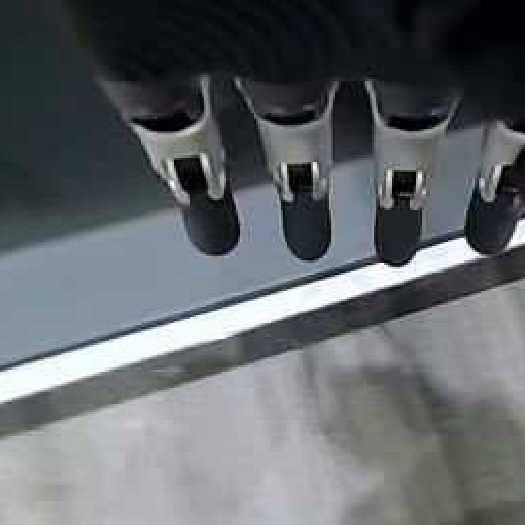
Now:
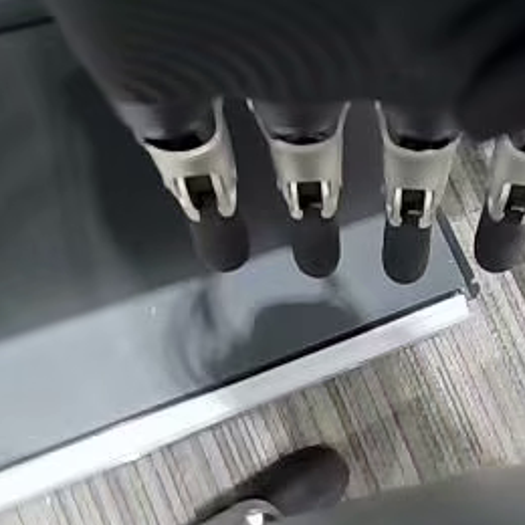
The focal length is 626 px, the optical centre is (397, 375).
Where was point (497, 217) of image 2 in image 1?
on the gripper
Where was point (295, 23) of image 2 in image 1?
on the gripper
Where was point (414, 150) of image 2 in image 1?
on the gripper
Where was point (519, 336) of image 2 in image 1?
out of view
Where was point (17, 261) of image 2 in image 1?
hidden
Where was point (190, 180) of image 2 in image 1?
on the gripper
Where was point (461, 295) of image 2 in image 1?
out of view
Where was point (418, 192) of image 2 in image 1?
on the gripper
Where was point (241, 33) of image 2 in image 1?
on the gripper
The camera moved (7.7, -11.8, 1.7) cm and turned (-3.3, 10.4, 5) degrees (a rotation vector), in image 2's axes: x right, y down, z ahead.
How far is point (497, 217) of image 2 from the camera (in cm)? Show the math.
In image 1: it moves with the camera, so can't triangulate
Depth by eye ≈ 14.6 cm
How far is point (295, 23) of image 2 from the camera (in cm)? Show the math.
In image 1: it moves with the camera, so can't triangulate
Depth by eye ≈ 7.2 cm
